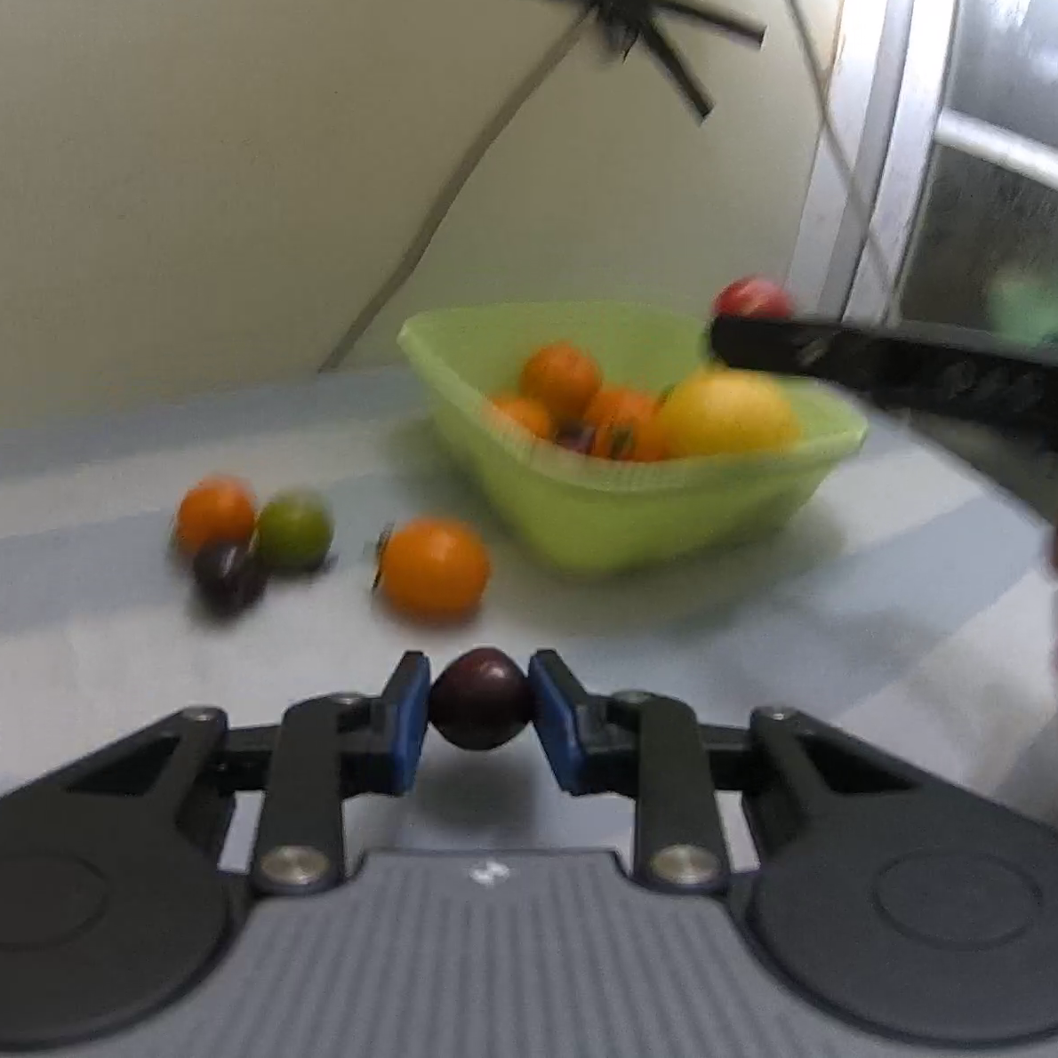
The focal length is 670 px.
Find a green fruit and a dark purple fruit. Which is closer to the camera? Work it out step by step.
Green fruit: pixel (293, 527), depth ≈ 22.0 cm
Dark purple fruit: pixel (480, 701), depth ≈ 13.3 cm
Compare the depths: 13.3 < 22.0
Answer: dark purple fruit
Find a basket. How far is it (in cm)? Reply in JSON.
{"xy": [607, 525], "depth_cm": 23.1}
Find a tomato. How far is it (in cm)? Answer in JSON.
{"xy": [751, 296], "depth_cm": 19.1}
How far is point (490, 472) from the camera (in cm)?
25.8
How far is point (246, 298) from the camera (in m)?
0.356
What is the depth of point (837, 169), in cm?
49.2
